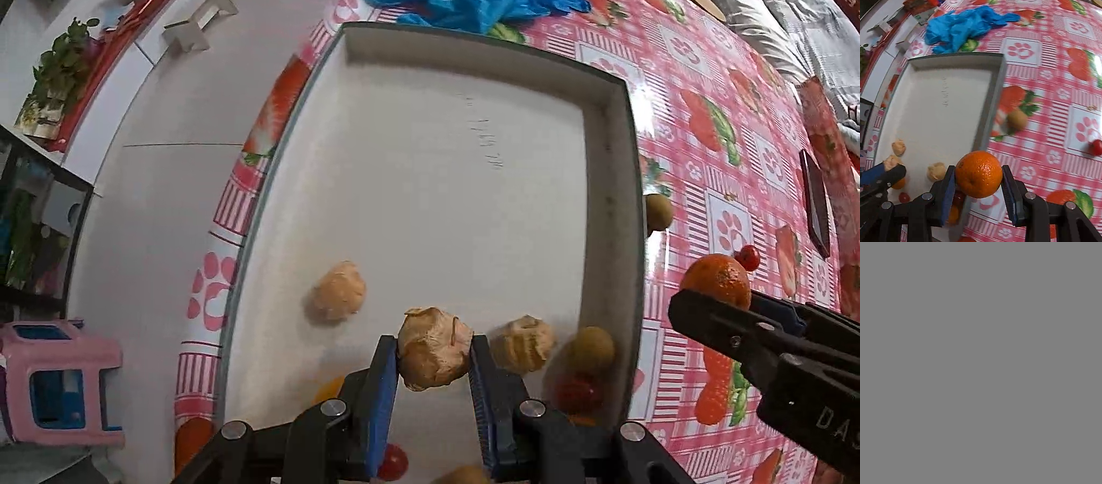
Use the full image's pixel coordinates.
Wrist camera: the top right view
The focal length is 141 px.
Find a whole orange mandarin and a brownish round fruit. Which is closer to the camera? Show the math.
Whole orange mandarin: at (979, 177), depth ≈ 9.8 cm
Brownish round fruit: at (1017, 120), depth ≈ 17.1 cm
Compare the depths: 9.8 < 17.1
Answer: whole orange mandarin
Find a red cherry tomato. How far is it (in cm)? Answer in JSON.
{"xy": [1097, 147], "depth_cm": 13.2}
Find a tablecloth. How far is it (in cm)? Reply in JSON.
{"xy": [1061, 161], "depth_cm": 16.2}
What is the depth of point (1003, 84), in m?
0.205
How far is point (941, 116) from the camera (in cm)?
22.7
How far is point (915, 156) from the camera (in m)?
0.230
